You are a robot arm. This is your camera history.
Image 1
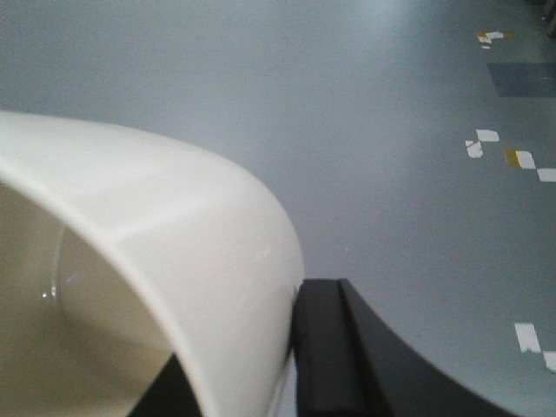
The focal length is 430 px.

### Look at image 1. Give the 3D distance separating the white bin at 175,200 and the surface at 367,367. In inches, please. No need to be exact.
2 inches

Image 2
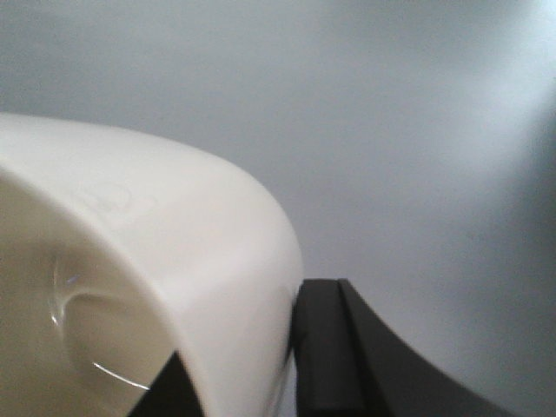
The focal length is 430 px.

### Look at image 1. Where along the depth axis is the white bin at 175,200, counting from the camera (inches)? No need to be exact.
4 inches

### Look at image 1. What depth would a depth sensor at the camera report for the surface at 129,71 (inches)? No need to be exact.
64 inches

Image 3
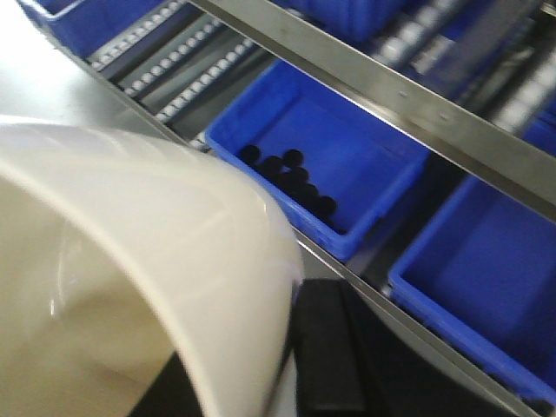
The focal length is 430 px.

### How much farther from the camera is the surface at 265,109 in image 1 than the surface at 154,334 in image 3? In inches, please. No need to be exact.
53 inches

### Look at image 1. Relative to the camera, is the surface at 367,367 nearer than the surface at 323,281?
yep

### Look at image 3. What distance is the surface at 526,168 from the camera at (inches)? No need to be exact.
17 inches

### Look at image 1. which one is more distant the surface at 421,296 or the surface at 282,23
the surface at 282,23

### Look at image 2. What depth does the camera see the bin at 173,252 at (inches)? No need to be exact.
4 inches

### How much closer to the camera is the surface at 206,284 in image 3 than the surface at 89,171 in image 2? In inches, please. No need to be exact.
1 inch

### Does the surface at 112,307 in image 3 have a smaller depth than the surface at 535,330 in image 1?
yep

